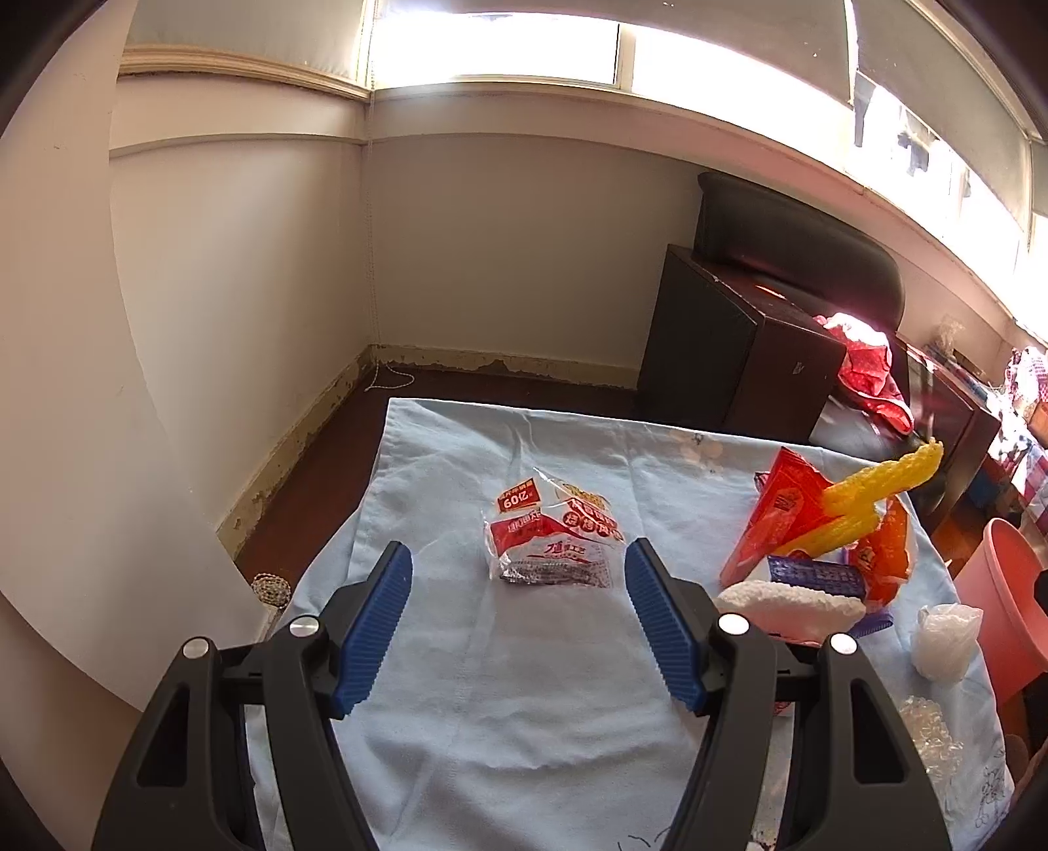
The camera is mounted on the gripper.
- Splitting the picture with one vertical line so the red-and-white snack packet near (x=547, y=530) and the red packet near (x=787, y=509) land on different sides, which side gets the red-and-white snack packet near (x=547, y=530): left or right?
A. right
B. left
- B
- Sorting detections by x ascending, would the red packet near (x=787, y=509) come before or after an object sitting exactly at the image centre?
A. before
B. after
- B
